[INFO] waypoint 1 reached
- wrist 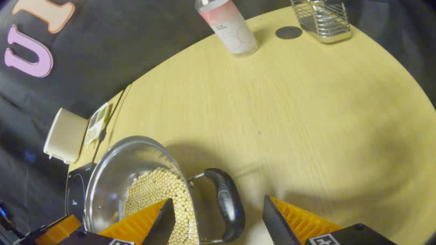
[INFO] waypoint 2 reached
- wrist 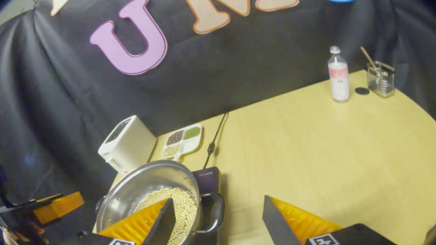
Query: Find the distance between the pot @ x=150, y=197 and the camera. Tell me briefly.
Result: 338 mm, roughly.
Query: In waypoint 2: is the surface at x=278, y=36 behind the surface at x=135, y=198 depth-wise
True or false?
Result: true
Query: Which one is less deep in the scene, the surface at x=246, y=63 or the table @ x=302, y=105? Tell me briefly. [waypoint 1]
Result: The table @ x=302, y=105.
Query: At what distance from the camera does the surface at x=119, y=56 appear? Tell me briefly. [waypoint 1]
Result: It's 426 mm away.
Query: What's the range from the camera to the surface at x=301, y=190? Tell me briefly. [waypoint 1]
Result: Close to 162 mm.
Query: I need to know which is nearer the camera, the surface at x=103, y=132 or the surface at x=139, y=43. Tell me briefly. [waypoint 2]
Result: Looks like the surface at x=139, y=43.
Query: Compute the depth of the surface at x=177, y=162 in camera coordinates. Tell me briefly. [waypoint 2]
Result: Maybe 310 mm.
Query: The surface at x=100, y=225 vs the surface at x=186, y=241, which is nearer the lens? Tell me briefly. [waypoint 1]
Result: The surface at x=186, y=241 is in front.
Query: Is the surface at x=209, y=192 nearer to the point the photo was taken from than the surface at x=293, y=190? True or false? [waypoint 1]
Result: false
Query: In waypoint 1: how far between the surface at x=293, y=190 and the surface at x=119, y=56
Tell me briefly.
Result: roughly 555 mm
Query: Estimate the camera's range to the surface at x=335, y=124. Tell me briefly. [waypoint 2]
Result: 399 mm.
